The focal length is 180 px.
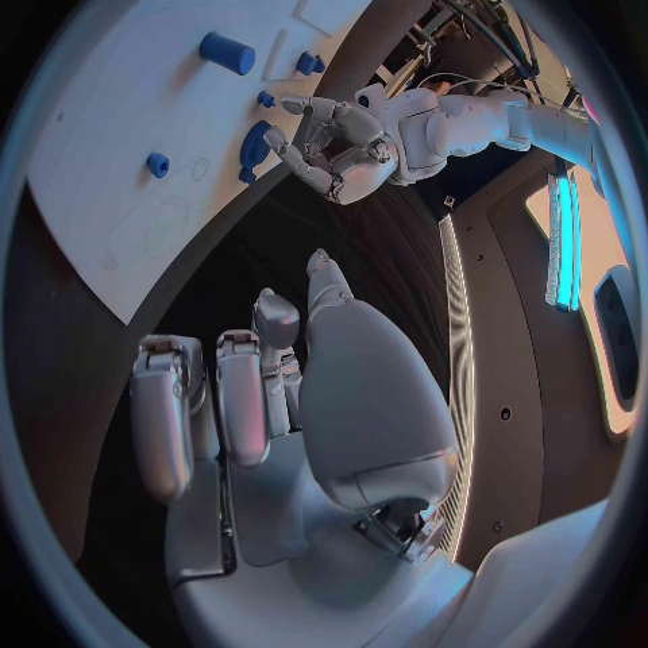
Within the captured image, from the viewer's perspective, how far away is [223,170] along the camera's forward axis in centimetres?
18.5

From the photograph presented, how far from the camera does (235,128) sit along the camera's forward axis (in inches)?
6.03

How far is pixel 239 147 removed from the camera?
0.183 m

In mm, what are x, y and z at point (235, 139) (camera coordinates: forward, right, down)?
(166, -101, -179)

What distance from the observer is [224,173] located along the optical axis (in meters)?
0.192

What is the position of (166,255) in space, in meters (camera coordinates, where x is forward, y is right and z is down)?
(0.171, -0.185, -0.066)

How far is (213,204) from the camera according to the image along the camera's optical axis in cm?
21.0

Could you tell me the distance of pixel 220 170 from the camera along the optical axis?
0.181 meters

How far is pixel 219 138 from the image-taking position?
142 mm

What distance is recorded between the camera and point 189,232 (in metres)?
0.195

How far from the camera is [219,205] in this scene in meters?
0.225

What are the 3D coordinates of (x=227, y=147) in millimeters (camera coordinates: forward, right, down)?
(164, -109, -168)
